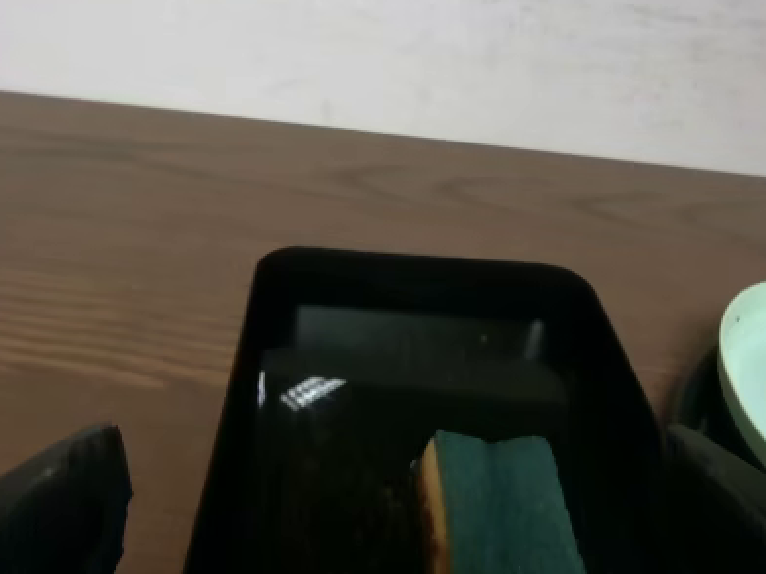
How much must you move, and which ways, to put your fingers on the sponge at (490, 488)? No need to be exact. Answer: You'd move 4 cm right, 13 cm down and 11 cm forward.
